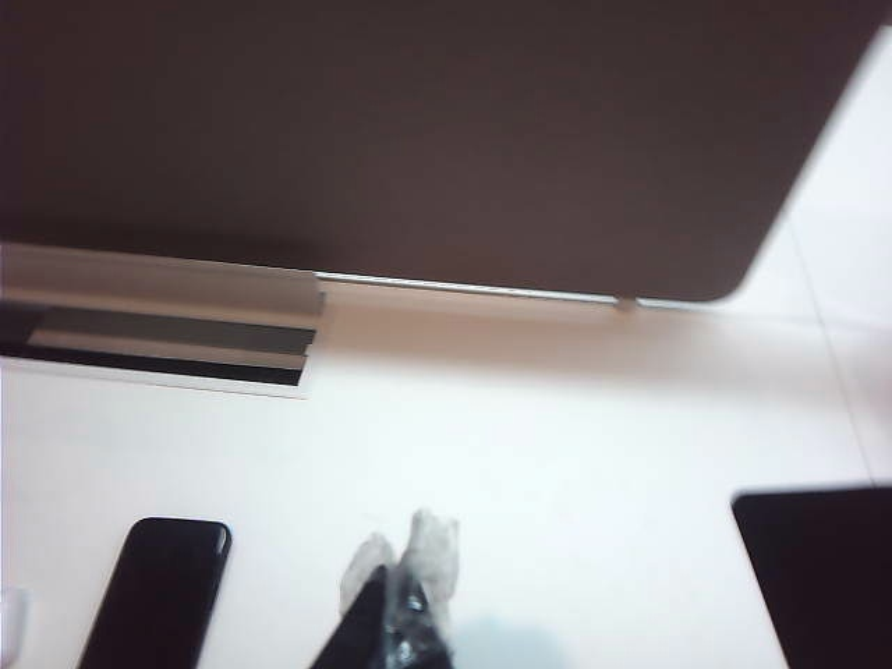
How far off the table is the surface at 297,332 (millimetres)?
0 mm
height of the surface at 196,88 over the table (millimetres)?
239 mm
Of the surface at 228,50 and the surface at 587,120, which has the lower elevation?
The surface at 587,120
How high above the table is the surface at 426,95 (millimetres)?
245 mm
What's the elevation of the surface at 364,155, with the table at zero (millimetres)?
186 mm
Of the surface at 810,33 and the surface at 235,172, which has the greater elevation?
The surface at 810,33
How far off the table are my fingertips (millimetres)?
410 mm
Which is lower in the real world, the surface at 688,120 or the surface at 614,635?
The surface at 614,635
